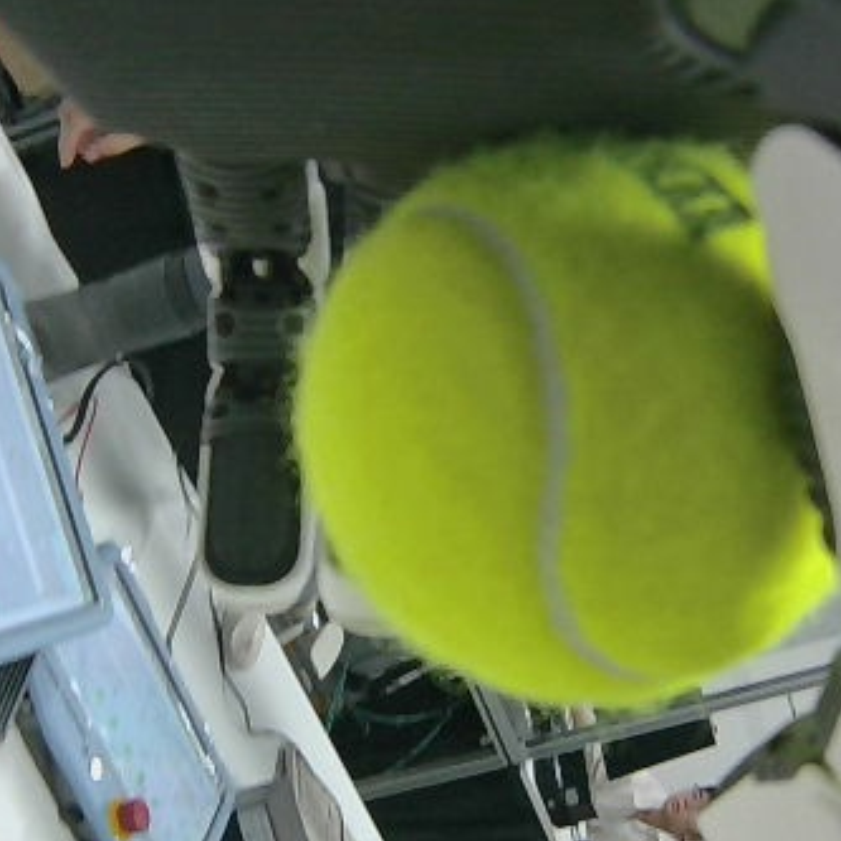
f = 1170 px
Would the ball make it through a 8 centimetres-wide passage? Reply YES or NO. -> YES
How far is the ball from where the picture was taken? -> Roughly 9.7 centimetres
